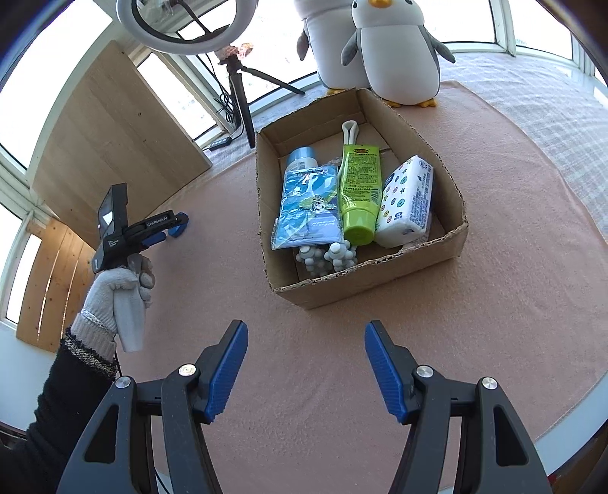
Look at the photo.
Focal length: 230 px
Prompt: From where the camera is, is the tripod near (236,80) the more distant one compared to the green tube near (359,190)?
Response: yes

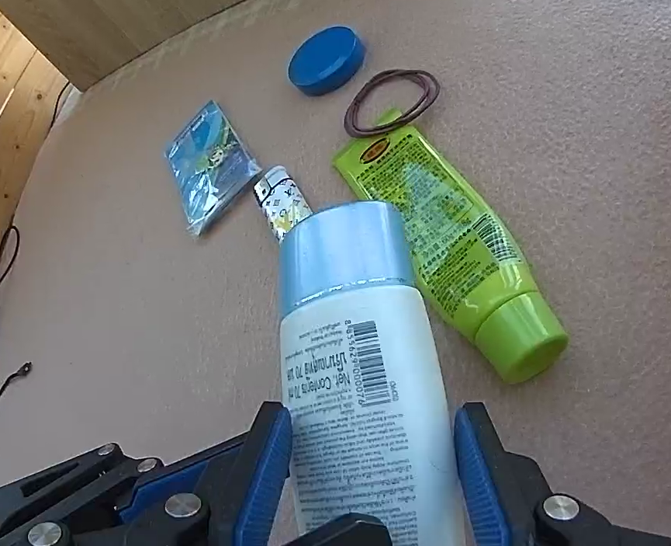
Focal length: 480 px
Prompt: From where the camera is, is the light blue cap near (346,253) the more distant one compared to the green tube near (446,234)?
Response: no

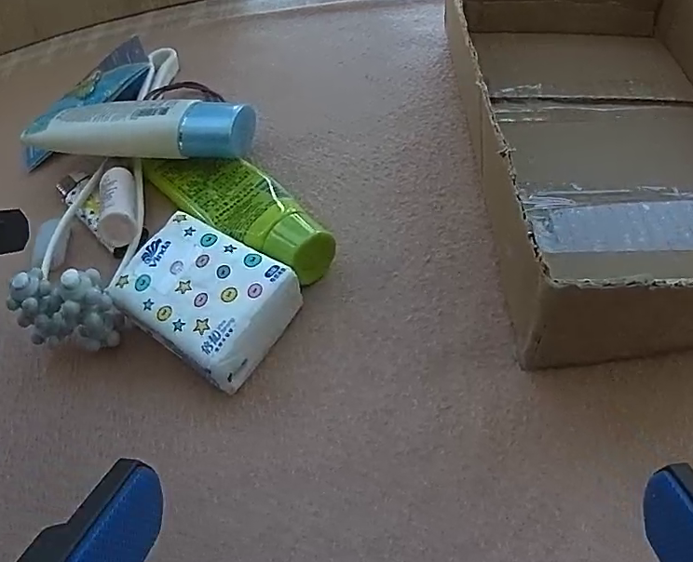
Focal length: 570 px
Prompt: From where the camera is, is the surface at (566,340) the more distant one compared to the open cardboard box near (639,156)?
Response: no

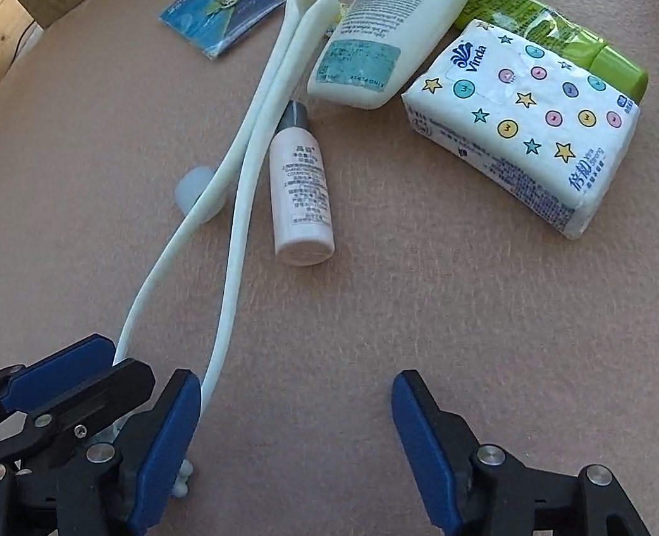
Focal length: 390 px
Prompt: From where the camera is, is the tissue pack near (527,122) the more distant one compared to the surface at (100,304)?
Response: no

